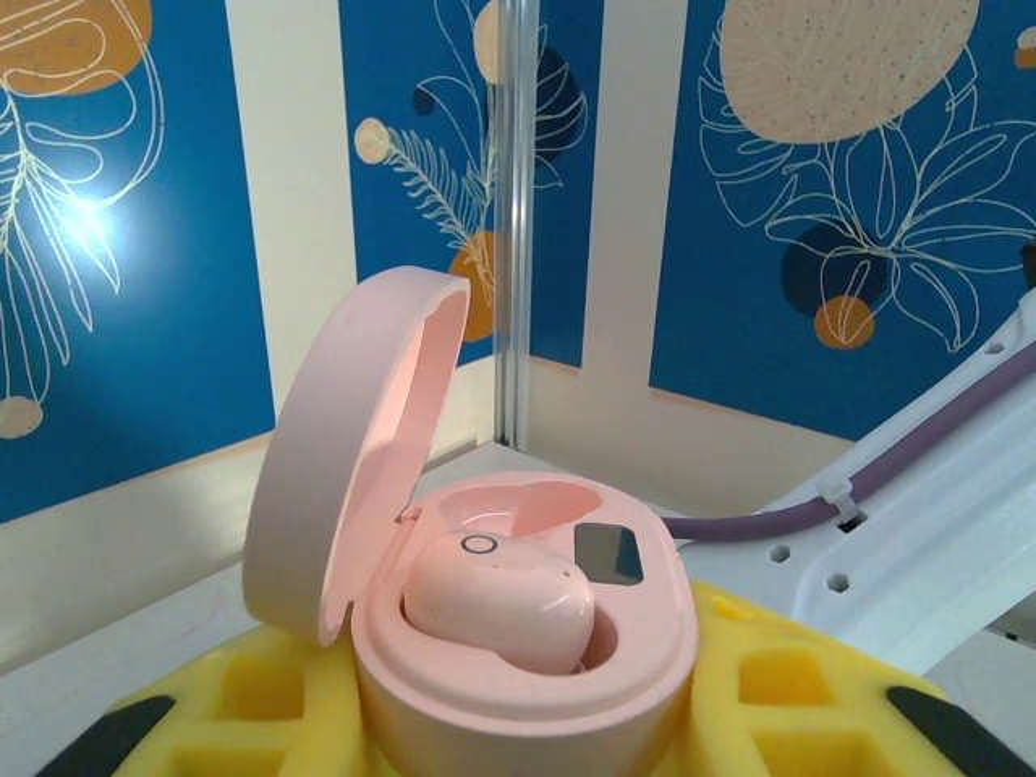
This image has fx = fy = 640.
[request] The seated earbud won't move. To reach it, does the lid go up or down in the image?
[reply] down
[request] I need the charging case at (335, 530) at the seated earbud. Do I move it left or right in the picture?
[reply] right
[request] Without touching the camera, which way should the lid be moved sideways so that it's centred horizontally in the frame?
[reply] right
